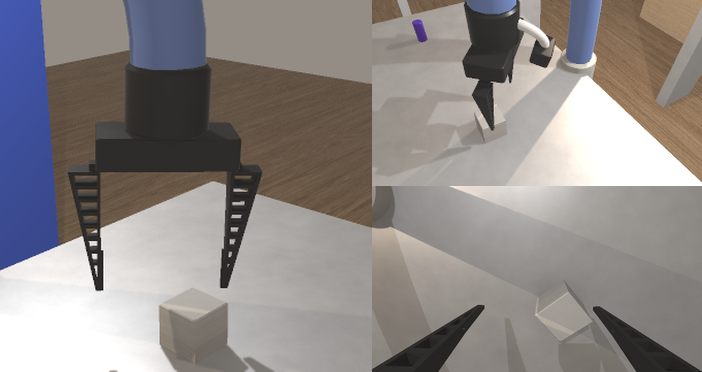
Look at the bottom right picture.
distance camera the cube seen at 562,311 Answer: 0.152 m
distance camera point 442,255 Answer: 0.189 m
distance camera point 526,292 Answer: 0.197 m
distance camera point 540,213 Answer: 0.167 m
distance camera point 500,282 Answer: 0.195 m
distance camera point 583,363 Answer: 0.227 m
